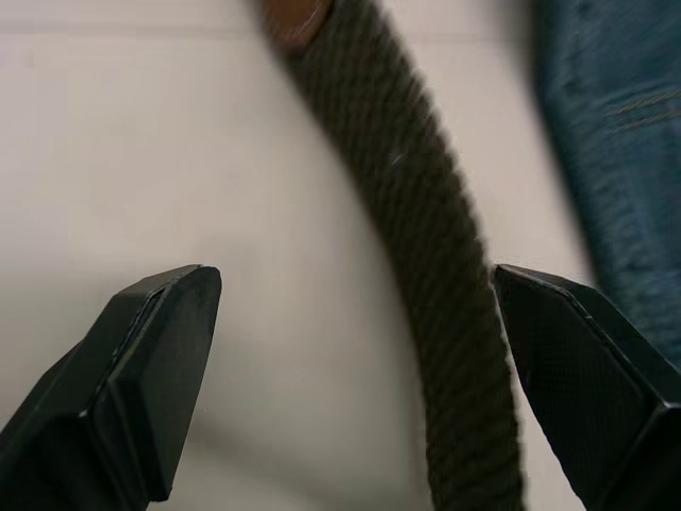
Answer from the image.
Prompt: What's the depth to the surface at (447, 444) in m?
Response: It's roughly 0.093 metres from the lens.

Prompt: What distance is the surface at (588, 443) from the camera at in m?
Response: It's roughly 0.065 metres from the lens.

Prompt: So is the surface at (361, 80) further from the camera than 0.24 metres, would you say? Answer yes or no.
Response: no

